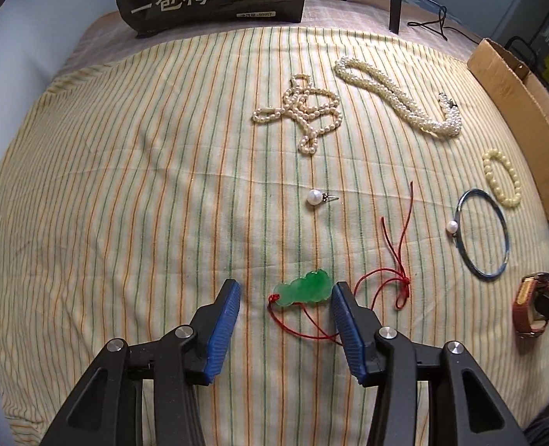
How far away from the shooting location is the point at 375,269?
12.5 cm

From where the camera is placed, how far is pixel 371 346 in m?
0.071

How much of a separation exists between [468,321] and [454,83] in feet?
0.845

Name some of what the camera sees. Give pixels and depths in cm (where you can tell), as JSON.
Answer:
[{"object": "green jade pendant", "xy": [303, 292], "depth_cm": 12.0}, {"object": "pearl earring", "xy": [317, 195], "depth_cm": 13.4}, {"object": "red cord", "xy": [397, 256]}, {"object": "thin pearl necklace", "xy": [303, 108]}, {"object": "thick pearl rope", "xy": [396, 93]}]

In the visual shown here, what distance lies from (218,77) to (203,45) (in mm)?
68

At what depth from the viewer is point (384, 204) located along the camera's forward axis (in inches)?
5.36

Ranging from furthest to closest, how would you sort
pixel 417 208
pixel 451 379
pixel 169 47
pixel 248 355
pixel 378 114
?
pixel 169 47
pixel 378 114
pixel 417 208
pixel 248 355
pixel 451 379

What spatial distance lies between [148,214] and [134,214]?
1.1cm

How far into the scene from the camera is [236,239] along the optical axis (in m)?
0.130

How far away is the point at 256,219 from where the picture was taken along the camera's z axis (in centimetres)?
13.3

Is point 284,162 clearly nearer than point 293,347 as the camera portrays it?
No

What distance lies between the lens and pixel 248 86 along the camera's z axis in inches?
6.60

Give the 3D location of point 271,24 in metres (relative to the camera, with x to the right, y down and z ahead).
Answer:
(-0.007, -0.232, 0.210)

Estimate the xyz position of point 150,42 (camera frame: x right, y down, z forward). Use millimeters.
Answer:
(-160, -227, 207)

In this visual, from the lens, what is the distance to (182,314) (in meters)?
0.117

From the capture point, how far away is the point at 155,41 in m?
0.206

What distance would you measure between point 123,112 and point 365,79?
8.31 inches

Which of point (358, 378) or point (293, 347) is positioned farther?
point (293, 347)
